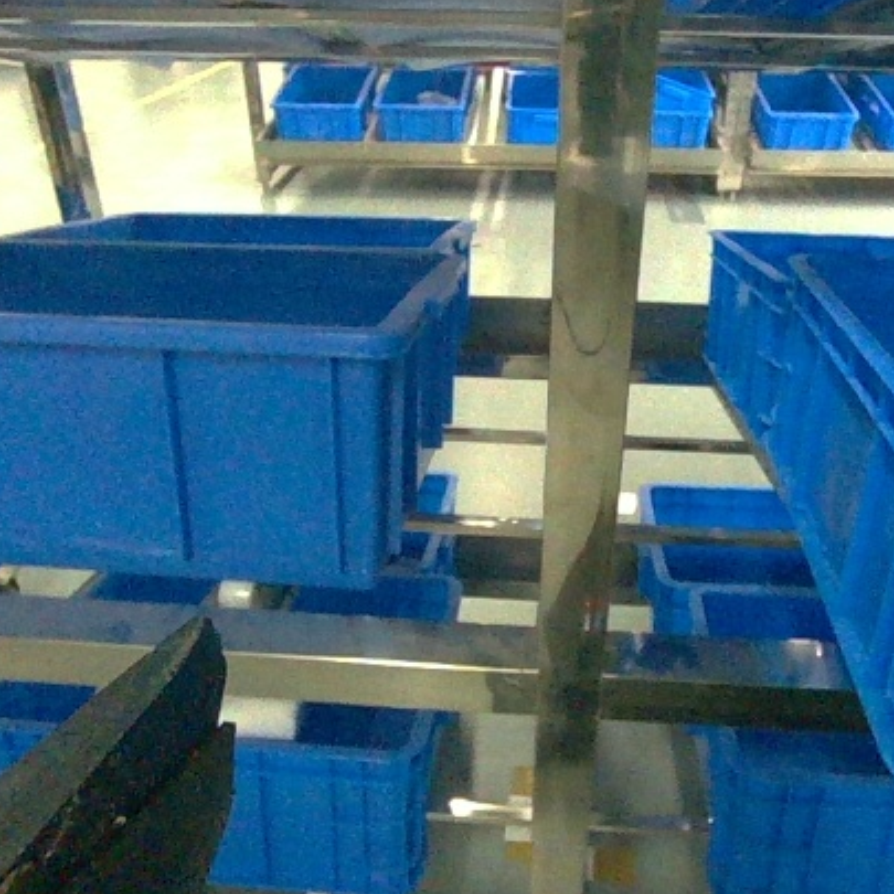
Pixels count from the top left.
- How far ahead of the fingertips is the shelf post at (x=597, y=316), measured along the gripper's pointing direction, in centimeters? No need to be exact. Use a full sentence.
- The forward offset of the shelf post at (x=597, y=316) from the gripper's fingertips along the tool axis is 30 cm.
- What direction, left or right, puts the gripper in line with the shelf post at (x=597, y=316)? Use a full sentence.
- To center on the shelf post at (x=597, y=316), the arm must translate right.
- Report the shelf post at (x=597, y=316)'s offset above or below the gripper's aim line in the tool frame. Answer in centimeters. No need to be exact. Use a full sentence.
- The gripper's vertical error to the shelf post at (x=597, y=316), expressed in its own frame, is 9 cm down.
